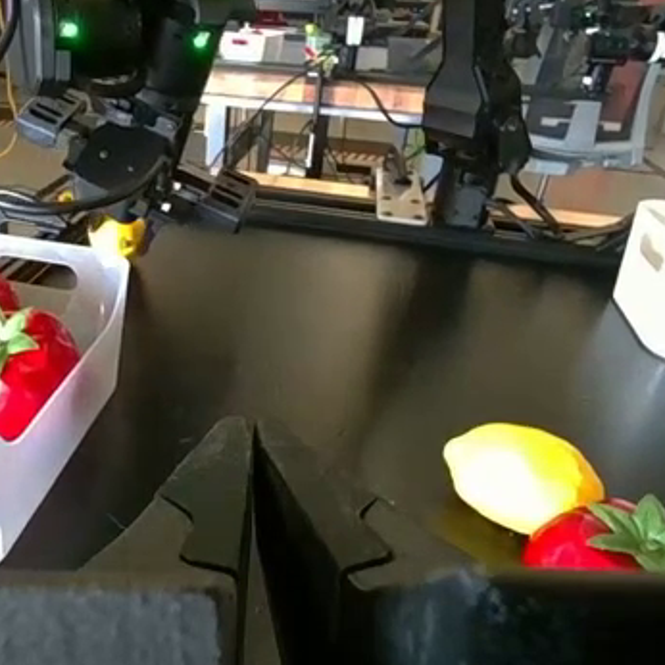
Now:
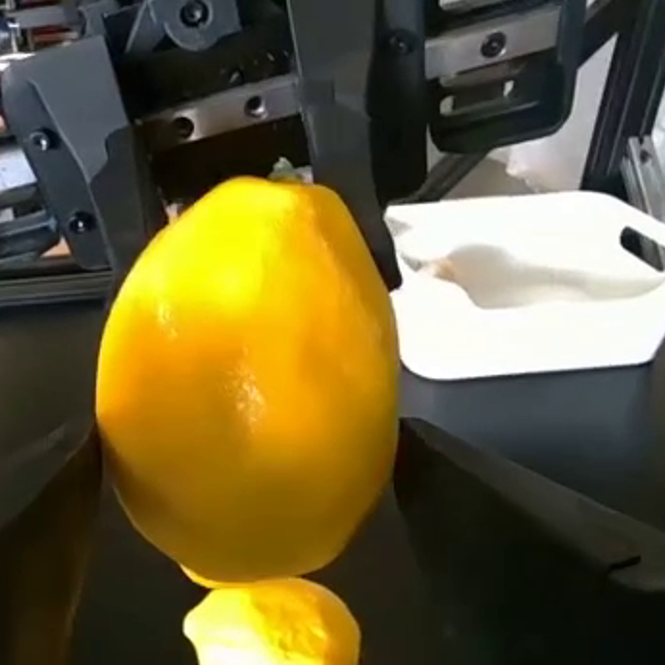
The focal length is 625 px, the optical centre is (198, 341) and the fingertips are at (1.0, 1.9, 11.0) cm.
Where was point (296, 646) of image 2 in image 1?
[559, 472]
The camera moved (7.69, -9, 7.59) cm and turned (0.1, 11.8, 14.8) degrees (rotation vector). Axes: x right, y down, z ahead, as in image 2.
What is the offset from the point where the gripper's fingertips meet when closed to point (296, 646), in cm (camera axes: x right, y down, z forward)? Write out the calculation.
Same point in image 1: (559, 472)
Lens distortion: small
Without the rotation = (559, 472) rotated by (-0.1, -11.8, -14.8) degrees = (424, 389)
Shift in y = 389 - 646 = -257 px
Pixels from centre = 389 - 341 = 48 px
Depth = (focal length · move down - pixels from centre · move ahead) / shift = (625 · (-9) - 48 · 7.59) / (-257) = (-5625 - 364.32) / (-257) = -5989.32 / (-257) = 23.3 cm
Right of the camera = (x - centre x) · depth / focal length = (296 - 198) · 23.3 / 625 = 3.7 cm
Down from the camera = (y - centre y) · depth / focal length = (646 - 341) · 23.3 / 625 = 11.4 cm
Offset = (right, down, depth) - fingertips = (3.7, 11.4, 23.3) - (1.0, 1.9, 11.0) = (2.7, 9.5, 12.3) cm
Between the fingers? no
